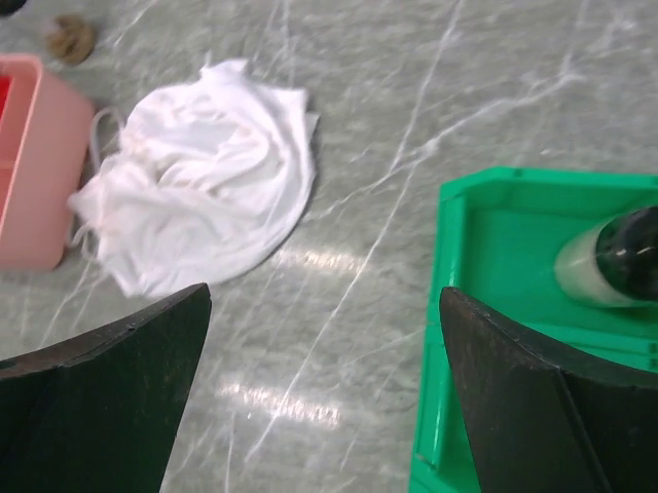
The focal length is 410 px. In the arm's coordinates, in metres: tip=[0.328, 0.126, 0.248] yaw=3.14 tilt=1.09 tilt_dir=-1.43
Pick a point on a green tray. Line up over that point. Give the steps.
Green tray: pixel (508, 220)
Spot straight below the gripper: (398, 312)
Offset right in the picture ≈ 0.101 m
Offset up in the picture ≈ 0.081 m
Picture right, in the arm's axes = (cos(yaw), sin(yaw)) = (cos(3.14), sin(3.14)) = (-1.000, 0.002)
Picture up, in the arm's axes = (-sin(yaw), cos(yaw)) = (-0.002, -1.000)
Move = offset right × picture right + offset up × picture up = 0.101 × (-1.000, 0.002) + 0.081 × (-0.002, -1.000) = (-0.101, -0.081) m
Target = tip + move = (0.328, 0.126) + (-0.101, -0.081) = (0.227, 0.045) m
Distance to move = √((-0.101)² + (-0.081)²) = 0.129 m
Already lined up (within 0.02 m)? 0.129 ≥ 0.02, so no
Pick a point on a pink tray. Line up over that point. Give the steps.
Pink tray: pixel (46, 117)
Spot straight below the gripper: (398, 312)
Offset right in the picture ≈ -0.362 m
Offset up in the picture ≈ 0.206 m
Picture right, in the arm's axes = (cos(yaw), sin(yaw)) = (cos(3.14), sin(3.14)) = (-1.000, 0.002)
Picture up, in the arm's axes = (-sin(yaw), cos(yaw)) = (-0.002, -1.000)
Move = offset right × picture right + offset up × picture up = -0.362 × (-1.000, 0.002) + 0.206 × (-0.002, -1.000) = (0.362, -0.207) m
Target = tip + move = (0.328, 0.126) + (0.362, -0.207) = (0.690, -0.081) m
Distance to move = √(0.362² + (-0.207)²) = 0.417 m
Already lined up (within 0.02 m)? 0.417 ≥ 0.02, so no
